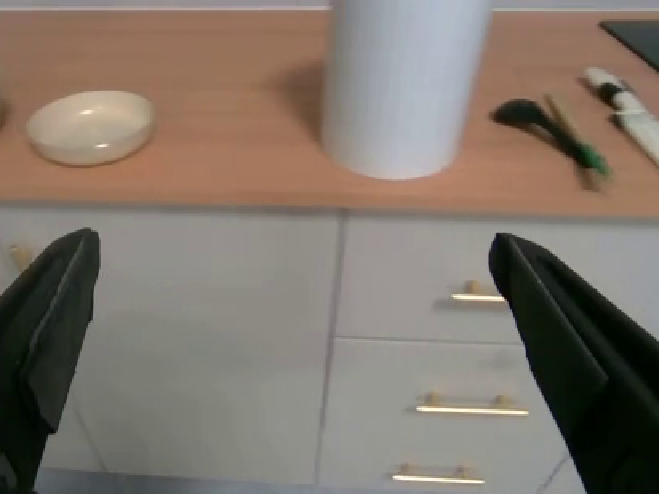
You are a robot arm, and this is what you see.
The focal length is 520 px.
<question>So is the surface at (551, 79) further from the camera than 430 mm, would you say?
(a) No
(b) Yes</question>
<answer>(b) Yes</answer>
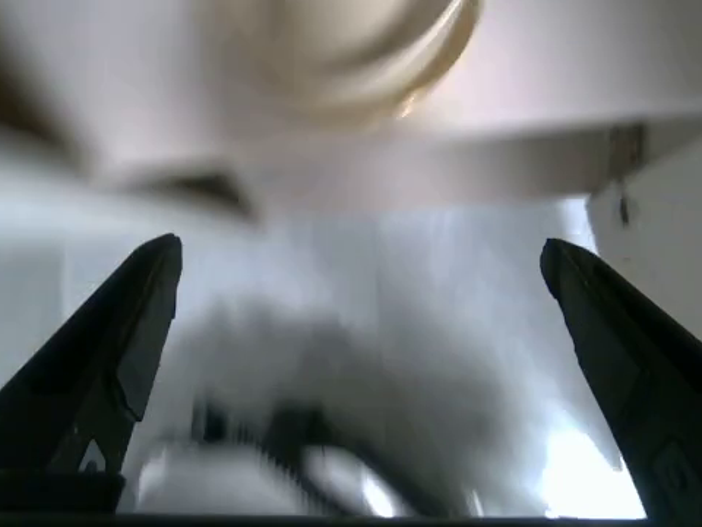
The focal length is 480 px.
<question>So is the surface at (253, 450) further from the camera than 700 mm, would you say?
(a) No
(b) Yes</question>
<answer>(a) No</answer>
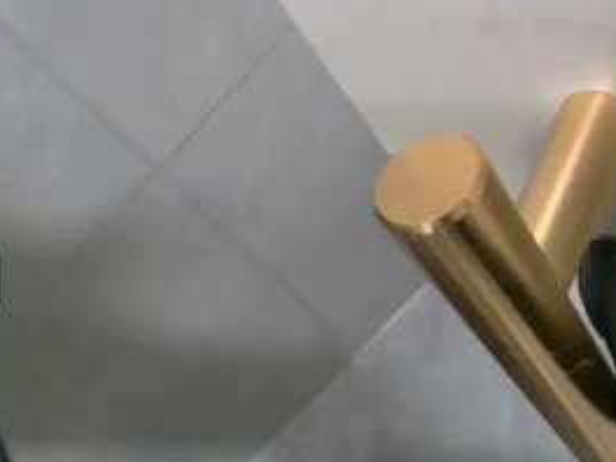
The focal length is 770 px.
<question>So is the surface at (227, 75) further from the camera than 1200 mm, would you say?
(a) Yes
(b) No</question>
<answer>(b) No</answer>
